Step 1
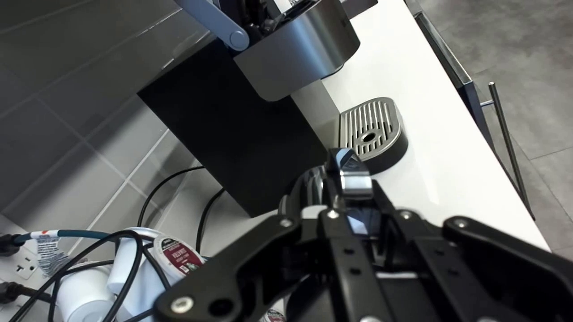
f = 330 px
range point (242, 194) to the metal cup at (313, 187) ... 487 mm
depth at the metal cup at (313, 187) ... 178 mm
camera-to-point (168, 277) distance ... 221 mm
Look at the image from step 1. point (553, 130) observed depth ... 1529 mm
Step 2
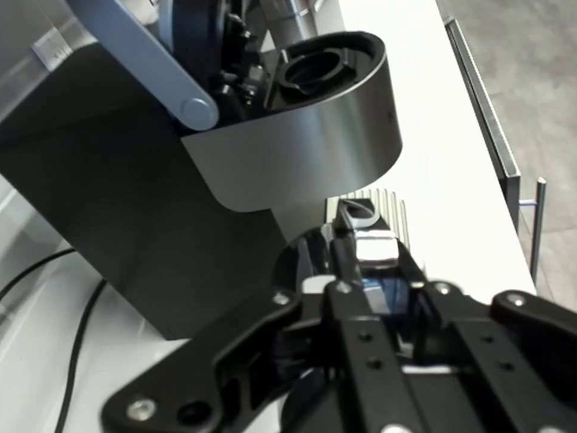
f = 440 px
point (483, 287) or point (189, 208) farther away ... Point (483, 287)
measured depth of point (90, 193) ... 402 mm
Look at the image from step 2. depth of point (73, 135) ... 359 mm
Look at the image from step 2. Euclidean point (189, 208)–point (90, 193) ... 91 mm
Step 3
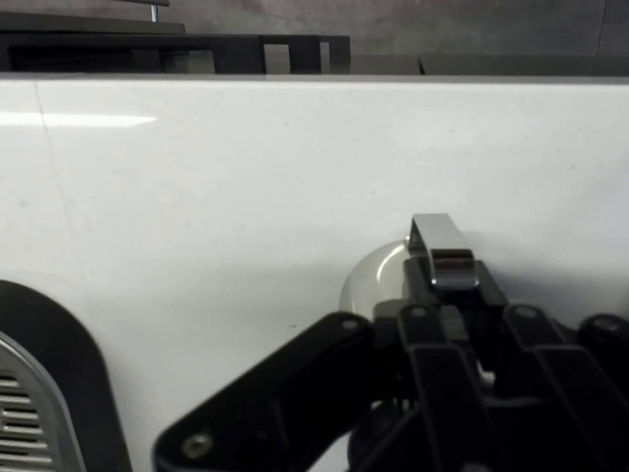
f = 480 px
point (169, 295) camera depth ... 278 mm
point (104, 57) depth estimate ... 387 mm
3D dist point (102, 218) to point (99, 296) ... 49 mm
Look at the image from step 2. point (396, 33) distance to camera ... 1019 mm
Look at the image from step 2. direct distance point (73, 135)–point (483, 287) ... 443 mm
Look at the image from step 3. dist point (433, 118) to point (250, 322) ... 149 mm
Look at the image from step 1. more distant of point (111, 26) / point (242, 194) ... Point (111, 26)
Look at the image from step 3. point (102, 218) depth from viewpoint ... 267 mm
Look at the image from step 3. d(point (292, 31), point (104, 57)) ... 721 mm
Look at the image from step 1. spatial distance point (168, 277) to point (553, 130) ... 1863 mm
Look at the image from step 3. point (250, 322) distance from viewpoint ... 276 mm
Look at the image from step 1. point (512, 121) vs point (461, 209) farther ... Point (512, 121)
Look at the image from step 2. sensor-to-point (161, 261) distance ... 464 mm
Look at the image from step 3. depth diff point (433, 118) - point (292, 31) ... -818 mm
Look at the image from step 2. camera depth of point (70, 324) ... 625 mm
